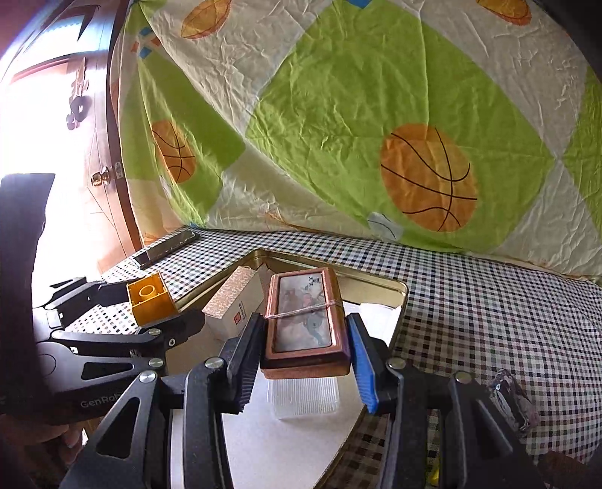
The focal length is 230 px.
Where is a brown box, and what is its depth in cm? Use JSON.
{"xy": [306, 343], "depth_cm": 10.1}
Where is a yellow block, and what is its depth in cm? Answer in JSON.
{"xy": [151, 301], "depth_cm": 12.9}
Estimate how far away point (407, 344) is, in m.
0.207
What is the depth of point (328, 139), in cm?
31.4
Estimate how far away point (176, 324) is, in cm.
12.2
